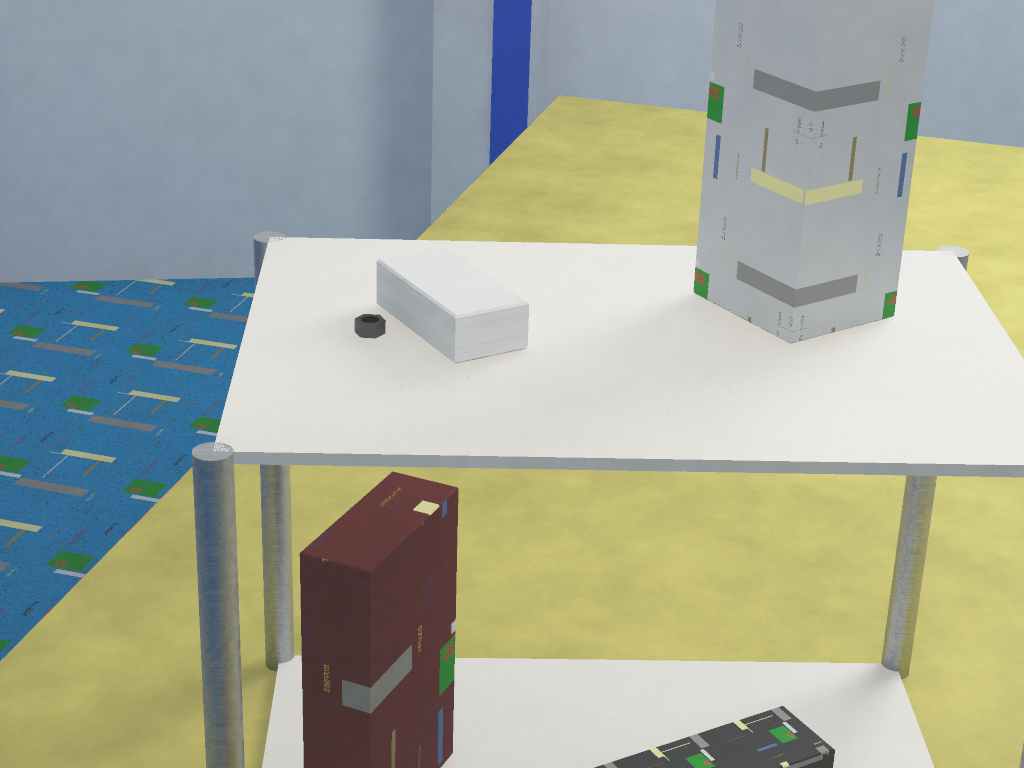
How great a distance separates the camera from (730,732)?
0.980 m

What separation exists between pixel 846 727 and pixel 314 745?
31.1cm

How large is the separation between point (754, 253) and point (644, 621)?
0.340 meters

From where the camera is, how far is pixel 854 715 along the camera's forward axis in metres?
1.064

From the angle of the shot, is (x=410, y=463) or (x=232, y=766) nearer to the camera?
(x=410, y=463)

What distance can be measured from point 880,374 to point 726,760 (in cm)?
22.8

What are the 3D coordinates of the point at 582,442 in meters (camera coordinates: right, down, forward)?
(0.029, 0.024, 0.784)

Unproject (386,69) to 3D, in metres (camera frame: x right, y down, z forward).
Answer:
(-0.219, -0.548, 3.280)

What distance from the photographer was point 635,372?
850 mm

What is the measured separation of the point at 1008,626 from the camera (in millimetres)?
1166

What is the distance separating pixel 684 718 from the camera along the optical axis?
1.057 m

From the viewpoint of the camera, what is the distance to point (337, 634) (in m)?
0.896

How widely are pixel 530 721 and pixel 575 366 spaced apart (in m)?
0.278

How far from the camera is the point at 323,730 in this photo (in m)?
0.924

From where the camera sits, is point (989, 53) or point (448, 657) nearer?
point (448, 657)

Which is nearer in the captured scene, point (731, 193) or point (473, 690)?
point (731, 193)

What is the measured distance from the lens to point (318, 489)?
130.0cm
